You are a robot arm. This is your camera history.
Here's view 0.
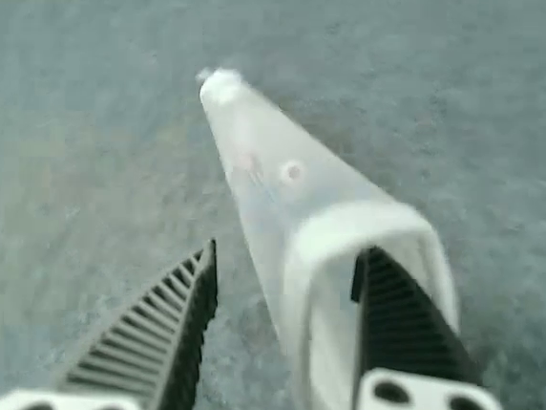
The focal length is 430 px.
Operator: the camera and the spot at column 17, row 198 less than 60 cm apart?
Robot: yes
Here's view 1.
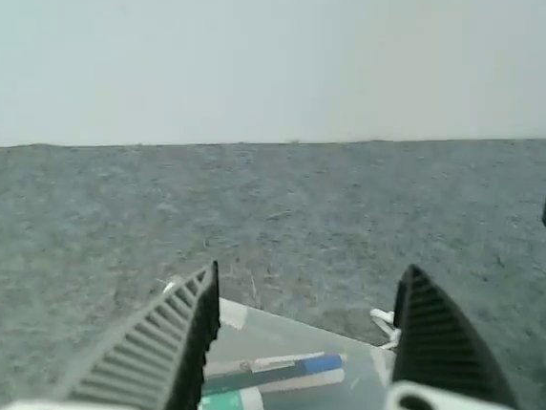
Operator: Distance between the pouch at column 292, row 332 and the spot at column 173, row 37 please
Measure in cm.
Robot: 31.4
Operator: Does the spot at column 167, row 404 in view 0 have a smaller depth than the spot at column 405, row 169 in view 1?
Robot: yes
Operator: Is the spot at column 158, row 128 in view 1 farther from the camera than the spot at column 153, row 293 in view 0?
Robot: yes
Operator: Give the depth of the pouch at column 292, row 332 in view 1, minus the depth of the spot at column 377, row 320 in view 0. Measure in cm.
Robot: 19.4
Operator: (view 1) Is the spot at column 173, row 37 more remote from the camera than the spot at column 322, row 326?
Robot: yes
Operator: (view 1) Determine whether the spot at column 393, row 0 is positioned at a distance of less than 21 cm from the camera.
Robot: no
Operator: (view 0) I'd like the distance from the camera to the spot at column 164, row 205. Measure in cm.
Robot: 30.1
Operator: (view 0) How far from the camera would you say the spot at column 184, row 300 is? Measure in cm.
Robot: 10.6
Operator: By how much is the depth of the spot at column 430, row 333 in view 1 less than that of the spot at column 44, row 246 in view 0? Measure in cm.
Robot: 21.0
